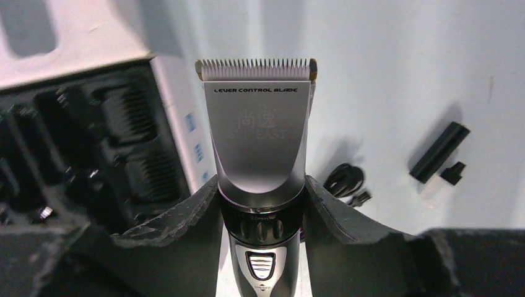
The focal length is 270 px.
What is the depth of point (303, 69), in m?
0.095
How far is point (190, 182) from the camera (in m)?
0.236
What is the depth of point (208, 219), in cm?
10.6
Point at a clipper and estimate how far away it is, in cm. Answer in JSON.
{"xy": [259, 90], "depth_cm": 9.6}
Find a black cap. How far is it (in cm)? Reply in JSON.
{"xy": [451, 174], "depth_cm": 26.1}
